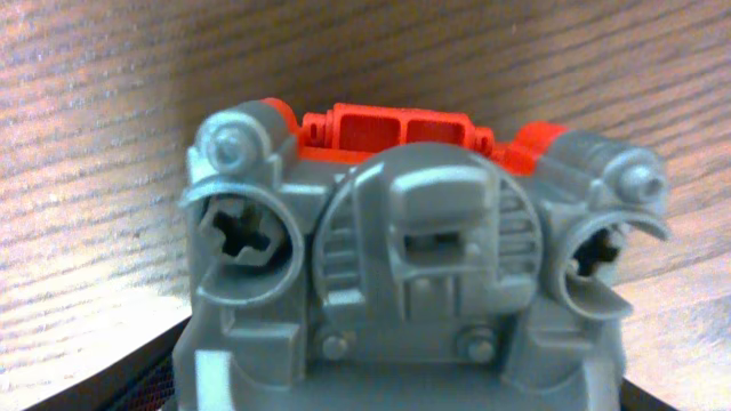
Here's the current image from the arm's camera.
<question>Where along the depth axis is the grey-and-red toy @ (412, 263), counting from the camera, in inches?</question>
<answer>2.4 inches or so.</answer>
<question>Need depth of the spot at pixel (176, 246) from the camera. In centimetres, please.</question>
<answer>It's roughly 9.8 centimetres from the lens.</answer>
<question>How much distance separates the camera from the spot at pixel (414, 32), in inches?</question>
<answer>Maybe 3.4 inches.</answer>
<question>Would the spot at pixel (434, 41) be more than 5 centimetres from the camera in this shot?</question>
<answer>yes</answer>
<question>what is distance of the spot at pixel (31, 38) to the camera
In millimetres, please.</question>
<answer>Estimated at 81 millimetres.</answer>
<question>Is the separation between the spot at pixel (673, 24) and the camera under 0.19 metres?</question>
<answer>yes</answer>
